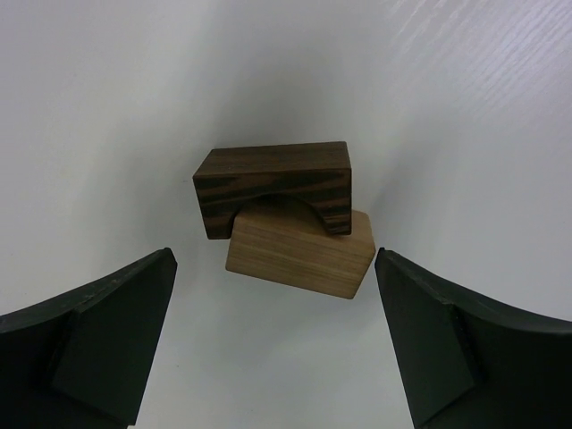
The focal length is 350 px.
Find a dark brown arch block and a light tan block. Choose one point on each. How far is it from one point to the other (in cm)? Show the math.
Dark brown arch block: pixel (273, 183), depth ≈ 13.0 cm
Light tan block: pixel (299, 255), depth ≈ 14.4 cm
Gap in the image plane ≈ 3.0 cm
Depth gap = 14.4 - 13.0 = 1.4 cm
Total distance = √(gap in the image plane² + depth gap²) = √(3.0² + 1.4²) = 3.3 cm
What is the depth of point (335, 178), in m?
0.126
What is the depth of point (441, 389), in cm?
9.0
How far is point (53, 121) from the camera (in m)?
0.153
